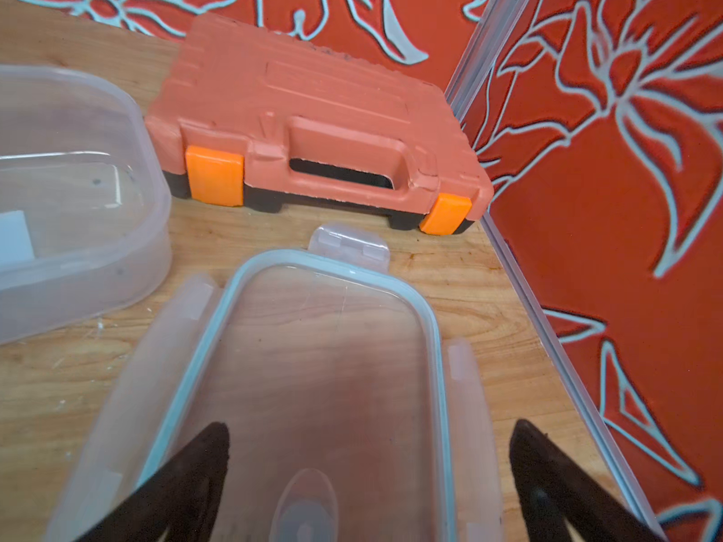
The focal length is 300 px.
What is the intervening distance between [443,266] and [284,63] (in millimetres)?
224

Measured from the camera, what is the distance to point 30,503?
0.408ft

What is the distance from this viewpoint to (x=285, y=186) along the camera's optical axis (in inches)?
8.72

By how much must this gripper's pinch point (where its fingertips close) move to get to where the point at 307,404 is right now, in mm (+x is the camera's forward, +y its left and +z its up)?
(78, 33, -21)

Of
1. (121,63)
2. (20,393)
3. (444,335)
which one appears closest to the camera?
(20,393)

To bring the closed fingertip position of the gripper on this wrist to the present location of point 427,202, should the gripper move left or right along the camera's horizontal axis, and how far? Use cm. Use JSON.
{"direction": "right", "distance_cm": 5.2}

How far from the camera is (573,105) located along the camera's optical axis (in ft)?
1.037

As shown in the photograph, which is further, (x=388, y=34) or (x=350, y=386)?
(x=388, y=34)

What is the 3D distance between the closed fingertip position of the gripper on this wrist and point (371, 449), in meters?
0.087

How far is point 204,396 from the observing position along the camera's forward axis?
161 mm

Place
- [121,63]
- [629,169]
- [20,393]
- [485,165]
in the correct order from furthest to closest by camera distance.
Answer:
[485,165]
[121,63]
[629,169]
[20,393]

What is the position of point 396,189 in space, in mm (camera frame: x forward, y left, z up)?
(262, -31, 66)

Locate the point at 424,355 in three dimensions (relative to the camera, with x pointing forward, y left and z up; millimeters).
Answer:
(217, -45, -56)

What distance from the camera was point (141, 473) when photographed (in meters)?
0.129

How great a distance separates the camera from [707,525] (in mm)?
224

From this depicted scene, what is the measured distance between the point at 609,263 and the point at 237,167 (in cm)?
33.2

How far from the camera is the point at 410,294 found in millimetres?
231

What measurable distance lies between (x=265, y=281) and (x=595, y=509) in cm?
19.0

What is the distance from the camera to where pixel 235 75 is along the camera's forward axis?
0.240m

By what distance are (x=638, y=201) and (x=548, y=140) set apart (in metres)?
0.119

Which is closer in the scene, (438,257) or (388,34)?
(438,257)

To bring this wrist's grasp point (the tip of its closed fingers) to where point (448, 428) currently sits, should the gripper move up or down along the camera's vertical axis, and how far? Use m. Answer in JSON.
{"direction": "down", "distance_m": 0.039}

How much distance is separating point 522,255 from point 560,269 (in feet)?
0.169

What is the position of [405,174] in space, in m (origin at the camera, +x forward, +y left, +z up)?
(0.250, -0.037, 0.075)

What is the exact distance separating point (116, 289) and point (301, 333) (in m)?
0.099

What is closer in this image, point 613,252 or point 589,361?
point 613,252

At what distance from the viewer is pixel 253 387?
6.71 inches
